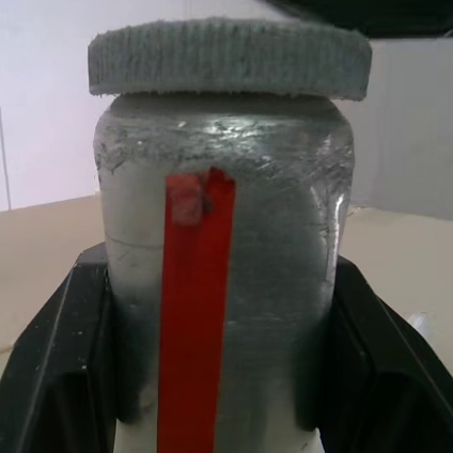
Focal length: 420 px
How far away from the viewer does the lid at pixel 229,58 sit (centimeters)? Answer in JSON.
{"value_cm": 5.6}
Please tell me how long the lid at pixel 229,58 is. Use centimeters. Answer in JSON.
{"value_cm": 4.3}
